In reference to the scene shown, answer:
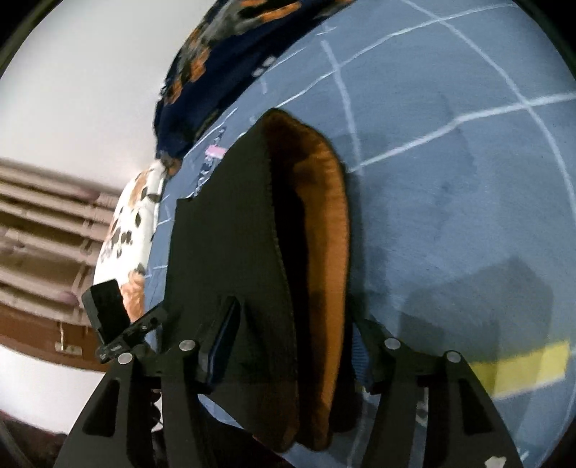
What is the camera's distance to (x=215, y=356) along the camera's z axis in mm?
72

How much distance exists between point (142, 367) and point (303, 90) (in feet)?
0.844

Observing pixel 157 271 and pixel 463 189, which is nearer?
pixel 463 189

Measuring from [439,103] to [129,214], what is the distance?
902 millimetres

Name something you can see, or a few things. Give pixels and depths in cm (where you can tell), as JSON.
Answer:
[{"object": "pants", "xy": [223, 223]}, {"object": "white floral pillow", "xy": [129, 223], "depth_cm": 65.8}]

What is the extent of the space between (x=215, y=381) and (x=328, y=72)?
254mm

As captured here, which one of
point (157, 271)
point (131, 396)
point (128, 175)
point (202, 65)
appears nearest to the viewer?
point (131, 396)

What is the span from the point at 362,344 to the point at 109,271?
903 millimetres

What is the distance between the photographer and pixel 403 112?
0.360 ft

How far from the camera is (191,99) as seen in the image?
34.7cm

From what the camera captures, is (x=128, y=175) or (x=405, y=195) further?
(x=128, y=175)

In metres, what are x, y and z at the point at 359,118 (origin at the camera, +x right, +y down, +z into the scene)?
(0.053, -0.091, 0.135)

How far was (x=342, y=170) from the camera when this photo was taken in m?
0.141

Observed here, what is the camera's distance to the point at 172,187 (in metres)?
0.565

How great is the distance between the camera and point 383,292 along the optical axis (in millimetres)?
105

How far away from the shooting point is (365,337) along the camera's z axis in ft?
0.264

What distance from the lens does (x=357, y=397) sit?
0.318 feet

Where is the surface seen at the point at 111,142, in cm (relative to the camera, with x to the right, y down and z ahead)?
(-70.4, -41.3, 61.2)
